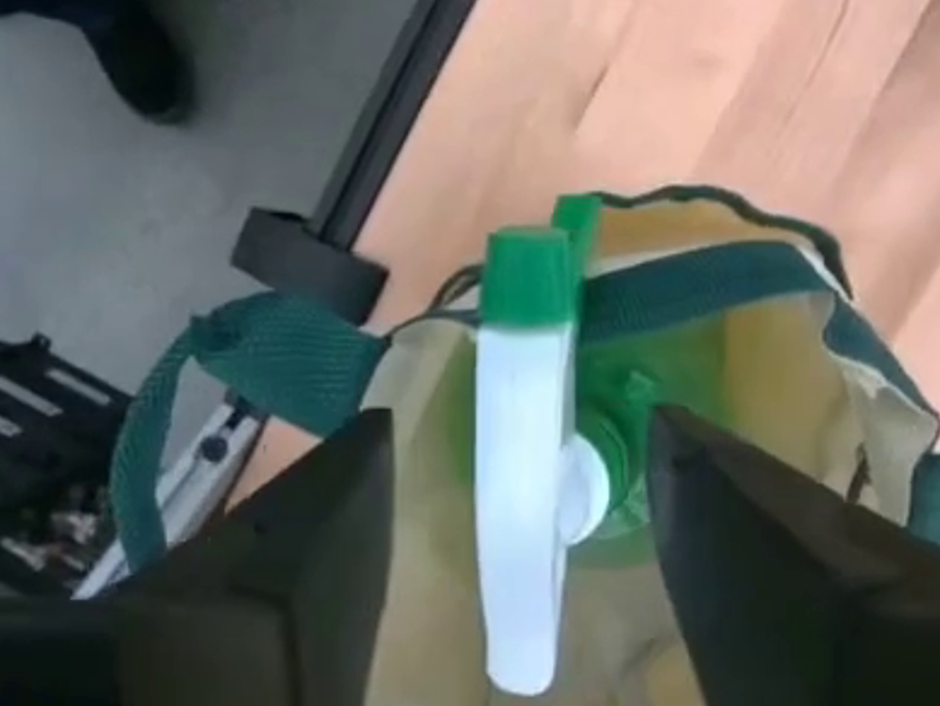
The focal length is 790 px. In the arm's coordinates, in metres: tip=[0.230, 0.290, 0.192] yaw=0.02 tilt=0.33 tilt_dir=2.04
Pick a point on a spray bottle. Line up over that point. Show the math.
Spray bottle: pixel (525, 467)
Spot straight below the gripper: (528, 427)
Error right in the image ≈ -0.001 m
Error up in the image ≈ -0.007 m
Image right, in the arm's axes = (cos(yaw), sin(yaw)) = (cos(0.02), sin(0.02)) = (1.000, 0.020)
Image up, in the arm's axes = (-sin(yaw), cos(yaw)) = (-0.020, 1.000)
Move = error right × image right + error up × image up = -0.001 × (1.000, 0.020) + (-0.007) × (-0.020, 1.000) = (-0.001, -0.007) m
Goal = tip + move = (0.230, 0.290) + (-0.001, -0.007) = (0.229, 0.283) m
Distance to move = √((-0.001)² + (-0.007)²) = 0.007 m
Lined up already (within 0.02 m)? 0.007 < 0.02, so yes
